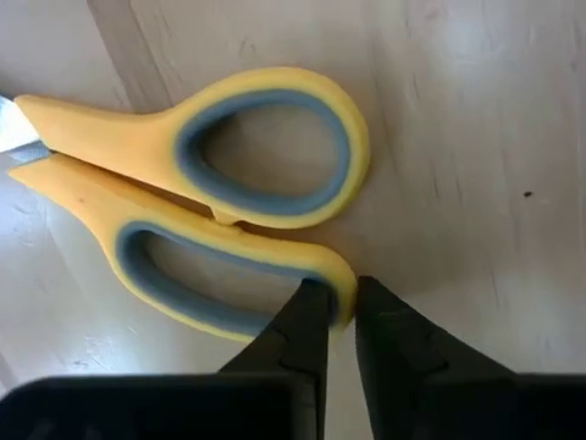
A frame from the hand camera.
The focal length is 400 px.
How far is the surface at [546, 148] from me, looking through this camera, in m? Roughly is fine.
0.09 m
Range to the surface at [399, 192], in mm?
95 mm
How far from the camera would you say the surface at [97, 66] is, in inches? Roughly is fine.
4 in
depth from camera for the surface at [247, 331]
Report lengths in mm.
107 mm
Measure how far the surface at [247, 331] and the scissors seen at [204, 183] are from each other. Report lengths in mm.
41 mm
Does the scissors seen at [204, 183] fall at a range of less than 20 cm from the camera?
Yes
